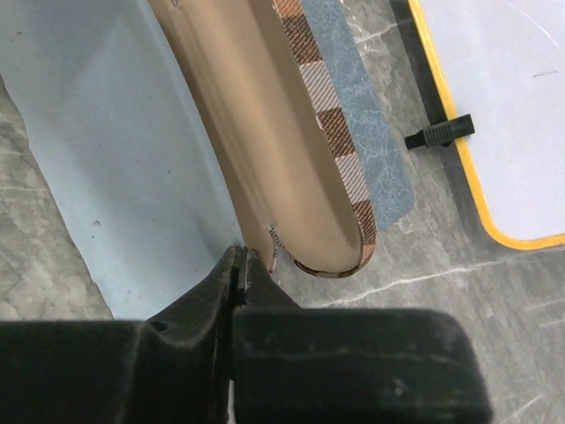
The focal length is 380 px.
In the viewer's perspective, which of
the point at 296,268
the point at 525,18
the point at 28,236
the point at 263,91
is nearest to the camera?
the point at 28,236

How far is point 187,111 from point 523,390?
324 mm

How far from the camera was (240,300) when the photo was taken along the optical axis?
0.303 ft

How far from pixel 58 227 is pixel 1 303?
35mm

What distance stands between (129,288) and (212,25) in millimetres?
122

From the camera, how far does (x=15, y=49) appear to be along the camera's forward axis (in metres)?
0.148

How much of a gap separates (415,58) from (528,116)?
0.284 feet

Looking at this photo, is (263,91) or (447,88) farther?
(447,88)

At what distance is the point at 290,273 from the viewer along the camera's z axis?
0.207 m

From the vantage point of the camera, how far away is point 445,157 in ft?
0.946

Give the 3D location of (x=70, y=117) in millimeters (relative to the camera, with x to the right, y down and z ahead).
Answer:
(-89, -39, 154)

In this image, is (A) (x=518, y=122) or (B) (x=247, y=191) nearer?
(B) (x=247, y=191)

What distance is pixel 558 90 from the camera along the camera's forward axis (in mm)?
237

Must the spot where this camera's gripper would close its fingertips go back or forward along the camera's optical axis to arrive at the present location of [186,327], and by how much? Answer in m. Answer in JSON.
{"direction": "back", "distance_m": 0.076}

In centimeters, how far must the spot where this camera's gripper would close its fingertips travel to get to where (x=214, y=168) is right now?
4.1

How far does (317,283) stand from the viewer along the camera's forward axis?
216 millimetres

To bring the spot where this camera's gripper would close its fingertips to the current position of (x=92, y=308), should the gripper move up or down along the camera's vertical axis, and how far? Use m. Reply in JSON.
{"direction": "down", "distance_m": 0.022}

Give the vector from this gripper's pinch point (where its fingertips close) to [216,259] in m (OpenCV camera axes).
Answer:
(-0.013, 0.002, 0.014)

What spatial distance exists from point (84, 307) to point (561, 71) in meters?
0.288

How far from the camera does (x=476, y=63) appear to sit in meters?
0.248

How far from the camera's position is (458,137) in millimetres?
251

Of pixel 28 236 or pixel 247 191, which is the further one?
pixel 247 191

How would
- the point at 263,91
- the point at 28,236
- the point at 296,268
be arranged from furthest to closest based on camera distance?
1. the point at 296,268
2. the point at 263,91
3. the point at 28,236

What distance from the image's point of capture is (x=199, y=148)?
0.159 meters

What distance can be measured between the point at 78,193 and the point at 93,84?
0.046 metres

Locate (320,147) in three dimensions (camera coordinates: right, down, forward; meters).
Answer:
(0.014, -0.023, 0.141)

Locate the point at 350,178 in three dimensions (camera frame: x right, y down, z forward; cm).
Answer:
(2.3, -1.1, 13.3)
